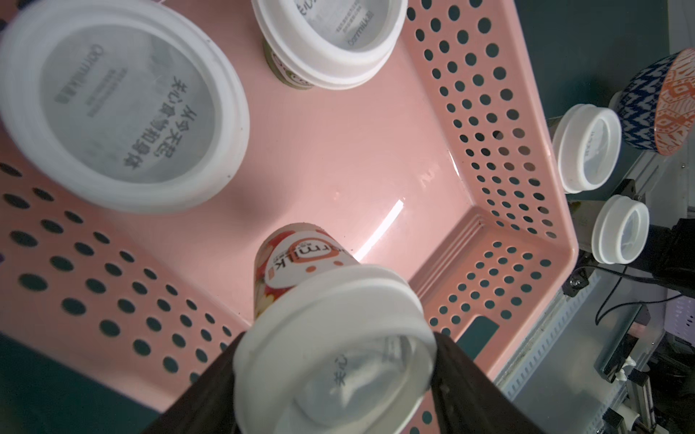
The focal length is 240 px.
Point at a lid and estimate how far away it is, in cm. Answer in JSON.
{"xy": [295, 353], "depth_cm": 6.0}
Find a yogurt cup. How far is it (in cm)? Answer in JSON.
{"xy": [329, 42], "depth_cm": 10.3}
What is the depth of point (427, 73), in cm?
19.7
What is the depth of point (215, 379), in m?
0.07
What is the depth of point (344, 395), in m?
0.08
